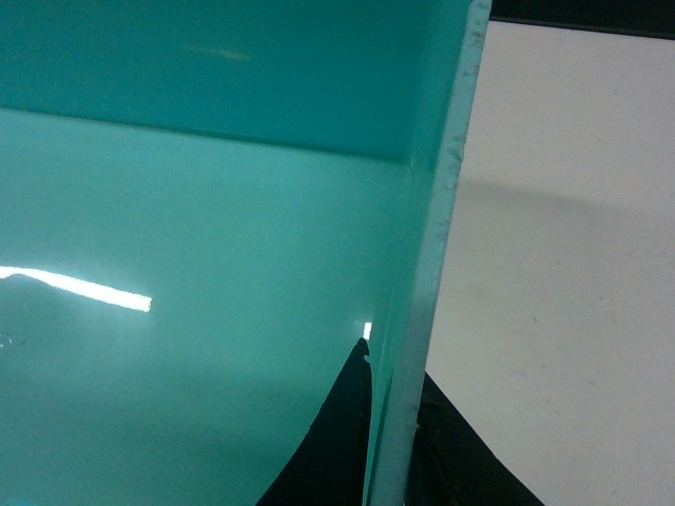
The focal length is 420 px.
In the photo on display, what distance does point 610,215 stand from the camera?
0.18 meters

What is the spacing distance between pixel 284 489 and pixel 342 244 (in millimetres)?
118

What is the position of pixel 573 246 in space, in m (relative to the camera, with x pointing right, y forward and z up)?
(0.094, 0.173, 0.006)

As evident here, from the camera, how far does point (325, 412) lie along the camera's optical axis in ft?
0.25

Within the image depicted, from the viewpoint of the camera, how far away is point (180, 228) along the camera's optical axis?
17.9 cm

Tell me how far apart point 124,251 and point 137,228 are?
11 mm

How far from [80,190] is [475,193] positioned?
17.5 centimetres

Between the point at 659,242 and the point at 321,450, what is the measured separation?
0.18 m

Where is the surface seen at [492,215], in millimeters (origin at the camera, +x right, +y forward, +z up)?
(62, 178, 19)

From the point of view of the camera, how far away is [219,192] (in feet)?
0.60

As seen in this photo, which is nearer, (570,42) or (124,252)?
(124,252)

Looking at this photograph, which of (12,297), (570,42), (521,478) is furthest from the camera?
(570,42)

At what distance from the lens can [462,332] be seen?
0.17 m

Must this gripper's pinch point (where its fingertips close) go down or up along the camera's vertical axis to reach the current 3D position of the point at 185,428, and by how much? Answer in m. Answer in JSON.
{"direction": "down", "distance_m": 0.040}

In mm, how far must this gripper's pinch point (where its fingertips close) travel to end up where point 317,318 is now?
66

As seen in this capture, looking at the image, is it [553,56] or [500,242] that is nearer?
[500,242]

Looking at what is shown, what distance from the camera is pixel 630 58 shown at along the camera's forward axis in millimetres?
216

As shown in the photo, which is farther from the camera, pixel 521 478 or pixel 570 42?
pixel 570 42

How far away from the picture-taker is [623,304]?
164 millimetres

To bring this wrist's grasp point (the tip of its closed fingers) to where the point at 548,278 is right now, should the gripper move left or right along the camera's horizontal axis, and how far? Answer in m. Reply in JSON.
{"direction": "right", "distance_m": 0.073}

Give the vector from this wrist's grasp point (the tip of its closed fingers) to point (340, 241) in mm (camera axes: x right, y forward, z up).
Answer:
(-11, 71, 31)

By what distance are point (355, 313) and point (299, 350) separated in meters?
0.03

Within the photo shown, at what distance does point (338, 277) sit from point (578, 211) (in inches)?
4.16

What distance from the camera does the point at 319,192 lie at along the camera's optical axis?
0.18m

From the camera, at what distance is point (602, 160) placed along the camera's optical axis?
0.19 m

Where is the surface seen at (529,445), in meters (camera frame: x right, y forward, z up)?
(0.068, 0.155, -0.068)

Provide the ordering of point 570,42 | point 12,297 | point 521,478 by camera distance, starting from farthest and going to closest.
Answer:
point 570,42 > point 12,297 > point 521,478
